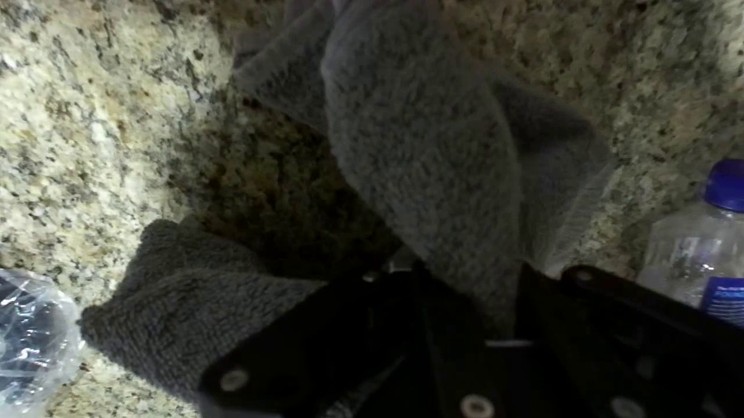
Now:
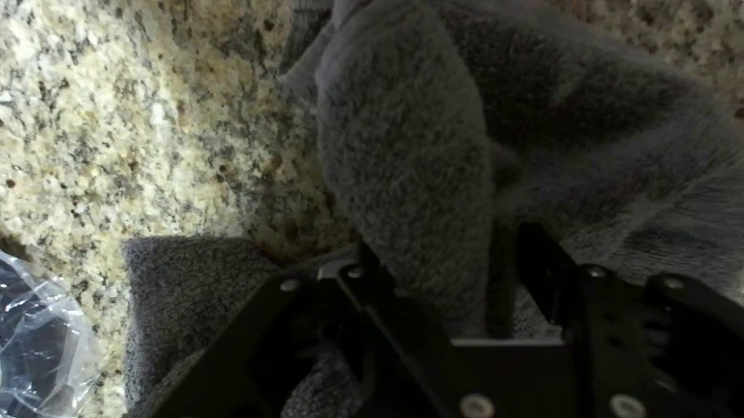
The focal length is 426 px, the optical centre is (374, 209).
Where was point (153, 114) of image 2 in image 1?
[93, 132]
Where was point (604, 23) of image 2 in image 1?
[493, 62]
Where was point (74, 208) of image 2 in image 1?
[31, 212]
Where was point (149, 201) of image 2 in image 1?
[106, 204]
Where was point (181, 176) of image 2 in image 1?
[132, 183]
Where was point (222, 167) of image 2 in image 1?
[171, 176]
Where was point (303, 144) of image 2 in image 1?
[243, 156]
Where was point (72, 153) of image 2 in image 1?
[16, 167]
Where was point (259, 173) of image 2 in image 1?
[206, 179]
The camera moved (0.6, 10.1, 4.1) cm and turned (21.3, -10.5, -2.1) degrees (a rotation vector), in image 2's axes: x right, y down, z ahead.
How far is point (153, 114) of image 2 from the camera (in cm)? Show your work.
In image 1: (93, 132)
Lens distortion: small
Corrected for the turn = (93, 132) rotated by (-21.3, 10.5, 2.1) degrees = (194, 284)
Parallax in y = 284 - 114 = 170 px
Pixels from centre = 284 - 209 = 75 px
Depth = (focal length × move down - pixels from centre × move ahead) / parallax = (426 × 10.1 - 75 × 4.1) / 170 = (4302.6 - 307.5) / 170 = 3995.1 / 170 = 23.5 cm
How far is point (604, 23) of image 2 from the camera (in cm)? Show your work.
In image 1: (493, 62)
Lens distortion: small
Corrected for the turn = (493, 62) rotated by (-21.3, 10.5, 2.1) degrees = (577, 228)
Parallax in y = 228 - 23 = 205 px
Pixels from centre = 228 - 209 = 19 px
Depth = (focal length × move down - pixels from centre × move ahead) / parallax = (426 × 10.1 - 19 × 4.1) / 205 = (4302.6 - 77.9) / 205 = 4224.7 / 205 = 20.6 cm
